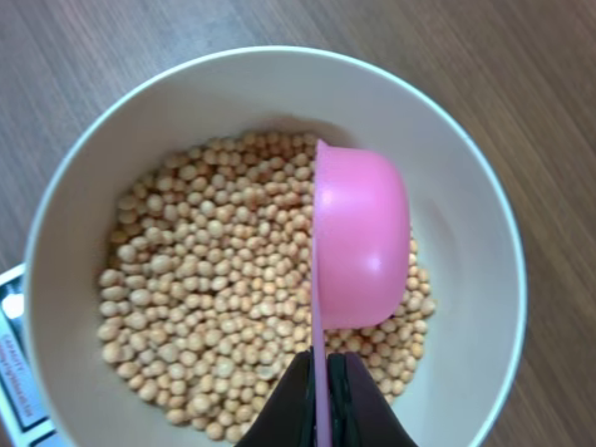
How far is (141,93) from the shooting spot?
0.142 meters

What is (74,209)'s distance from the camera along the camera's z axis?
0.142 meters

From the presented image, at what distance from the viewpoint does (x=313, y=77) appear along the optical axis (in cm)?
16.3

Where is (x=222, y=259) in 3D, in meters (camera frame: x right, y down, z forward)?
(-0.032, 0.016, 0.180)

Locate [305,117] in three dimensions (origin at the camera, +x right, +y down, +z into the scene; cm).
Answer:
(0.4, -4.8, 18.4)

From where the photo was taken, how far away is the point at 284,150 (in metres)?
0.194

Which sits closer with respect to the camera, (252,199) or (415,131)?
(415,131)

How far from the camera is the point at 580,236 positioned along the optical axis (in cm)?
26.1

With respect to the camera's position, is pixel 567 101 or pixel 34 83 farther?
pixel 567 101

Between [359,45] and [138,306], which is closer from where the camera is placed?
[138,306]

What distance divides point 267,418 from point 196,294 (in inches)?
4.63

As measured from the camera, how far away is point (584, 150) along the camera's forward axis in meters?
0.277

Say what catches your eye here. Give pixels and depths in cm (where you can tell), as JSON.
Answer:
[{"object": "white bowl", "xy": [483, 200], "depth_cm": 15.5}, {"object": "pink scoop", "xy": [360, 236]}]

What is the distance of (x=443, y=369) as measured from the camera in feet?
0.545

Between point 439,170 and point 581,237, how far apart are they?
0.165m

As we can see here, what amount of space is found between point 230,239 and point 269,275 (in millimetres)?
24

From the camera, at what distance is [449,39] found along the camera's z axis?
0.938 ft

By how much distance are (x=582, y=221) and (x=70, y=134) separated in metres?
0.330
